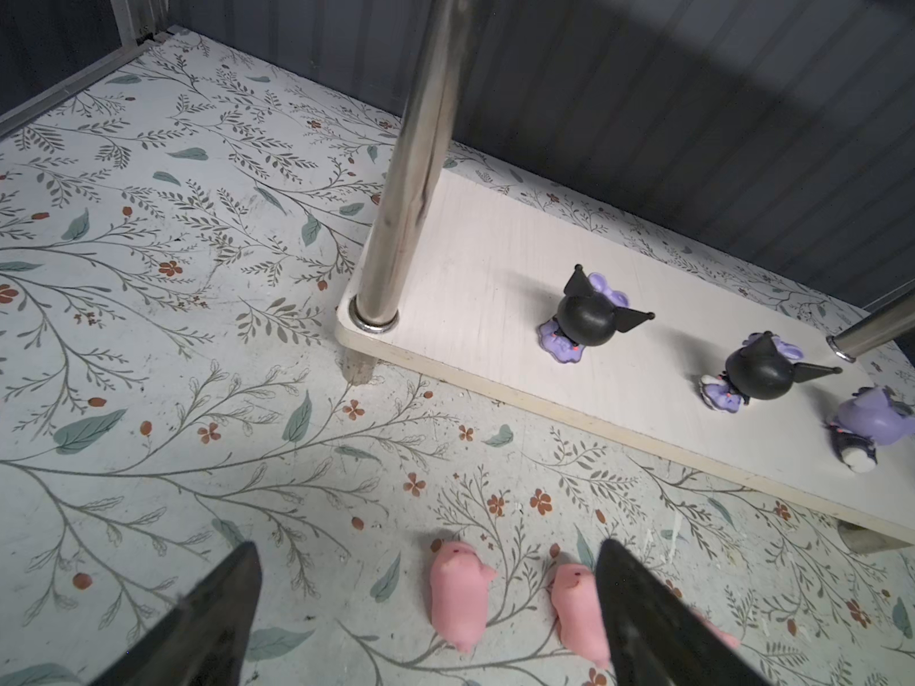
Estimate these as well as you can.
nearest to gripper (the lilac-headed toy @ <875, 420> | the pink pig @ <463, 575>): pink pig
